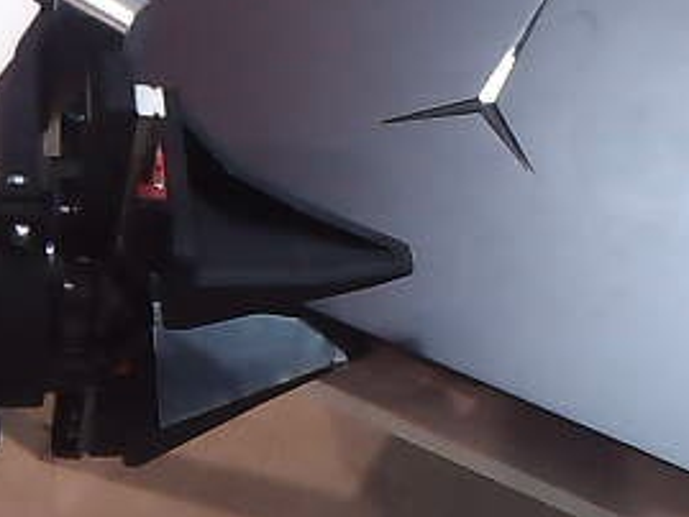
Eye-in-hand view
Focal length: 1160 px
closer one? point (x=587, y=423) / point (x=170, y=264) Pretty sure it's point (x=170, y=264).
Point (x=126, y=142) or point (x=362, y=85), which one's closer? Point (x=126, y=142) is nearer the lens.
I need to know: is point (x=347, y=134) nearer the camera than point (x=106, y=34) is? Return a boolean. false
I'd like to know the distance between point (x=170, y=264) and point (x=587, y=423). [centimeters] About 13.6 cm.
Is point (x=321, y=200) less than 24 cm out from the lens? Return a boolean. false
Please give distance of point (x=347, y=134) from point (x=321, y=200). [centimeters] I get 2.9 cm.
